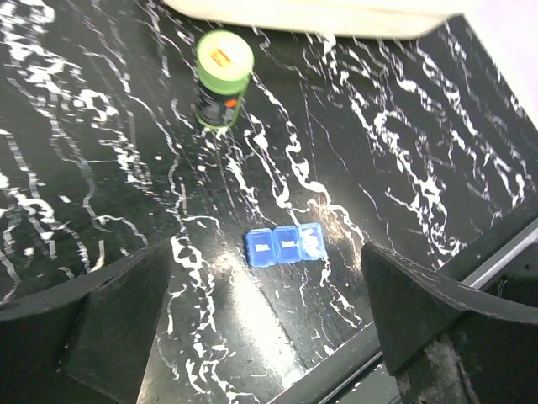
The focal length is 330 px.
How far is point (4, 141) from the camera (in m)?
0.329
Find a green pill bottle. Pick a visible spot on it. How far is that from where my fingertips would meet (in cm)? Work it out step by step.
Where the fingertips would meet: at (266, 247), depth ≈ 14.9 cm
Green pill bottle: at (224, 63), depth ≈ 28.9 cm
Ahead = object depth − fingertip depth = 28.9 − 14.9 = 14.0 cm
Right of the fingertips ≈ -3.8 cm
Down from the fingertips ≈ -14.4 cm
Total distance = √(ahead² + right² + down²) = √(14.0² + (-3.8)² + (-14.4)²) = 20.4 cm
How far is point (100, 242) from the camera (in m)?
0.332
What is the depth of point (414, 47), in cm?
49.1
